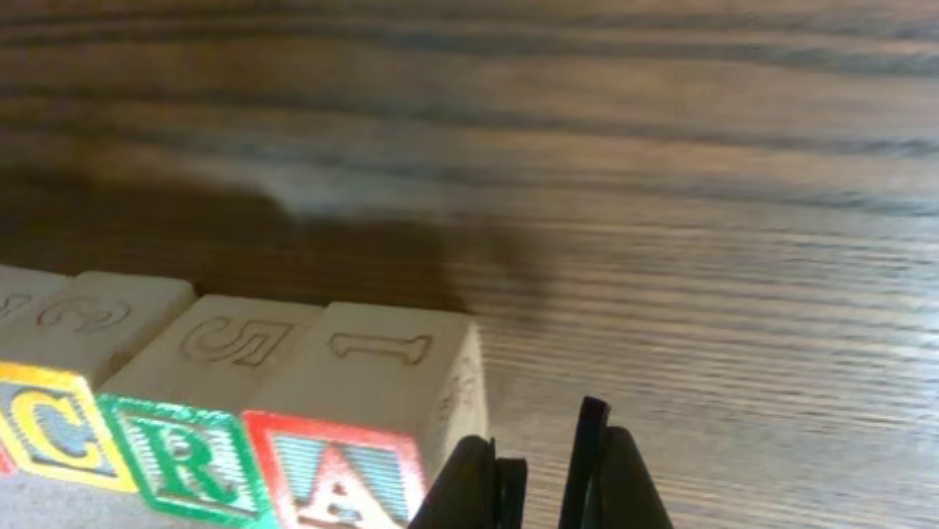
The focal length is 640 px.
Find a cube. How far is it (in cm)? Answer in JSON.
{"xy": [176, 397], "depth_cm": 10.9}
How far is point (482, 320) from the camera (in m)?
0.120
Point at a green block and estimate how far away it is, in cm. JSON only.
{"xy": [188, 456], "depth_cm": 11.3}
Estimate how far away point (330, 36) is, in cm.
10.1
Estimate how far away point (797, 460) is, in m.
0.117
